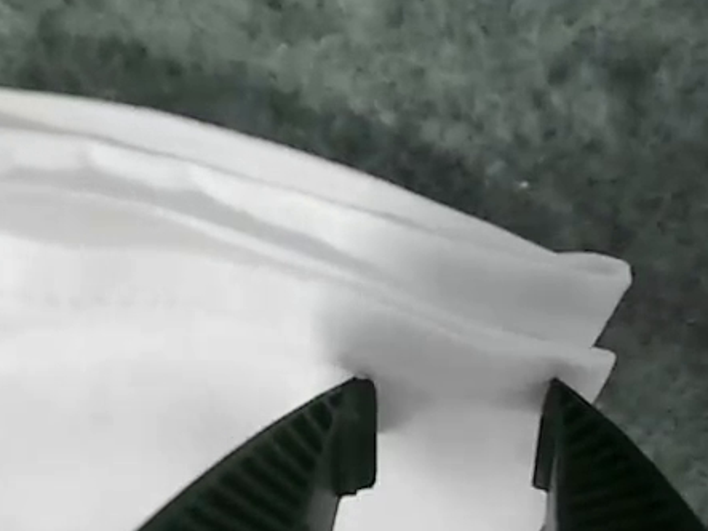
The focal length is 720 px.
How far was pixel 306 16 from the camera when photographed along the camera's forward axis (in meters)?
0.107

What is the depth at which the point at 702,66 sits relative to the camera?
10.4 cm

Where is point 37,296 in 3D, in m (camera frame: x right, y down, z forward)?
(-0.051, 0.005, 0.122)

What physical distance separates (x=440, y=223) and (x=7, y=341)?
74 millimetres

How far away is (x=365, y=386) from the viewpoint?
12.1cm

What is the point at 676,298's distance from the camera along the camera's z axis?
11.7cm

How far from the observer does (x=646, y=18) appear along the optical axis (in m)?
0.103

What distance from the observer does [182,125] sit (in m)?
0.114

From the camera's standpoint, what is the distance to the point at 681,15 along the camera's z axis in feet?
0.335

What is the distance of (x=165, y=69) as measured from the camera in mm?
112

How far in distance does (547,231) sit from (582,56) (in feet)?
0.090

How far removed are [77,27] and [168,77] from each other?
1.4 centimetres

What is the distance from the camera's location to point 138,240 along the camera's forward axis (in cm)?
11.8

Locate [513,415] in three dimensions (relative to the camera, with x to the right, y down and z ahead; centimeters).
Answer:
(2.8, 2.7, 12.5)

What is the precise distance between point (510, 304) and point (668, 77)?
43 mm

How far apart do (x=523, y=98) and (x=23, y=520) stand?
121 millimetres

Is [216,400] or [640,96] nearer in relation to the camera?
[640,96]

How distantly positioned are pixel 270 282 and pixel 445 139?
0.118 feet

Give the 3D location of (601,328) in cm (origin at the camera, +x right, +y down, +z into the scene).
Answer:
(4.3, 1.1, 12.1)
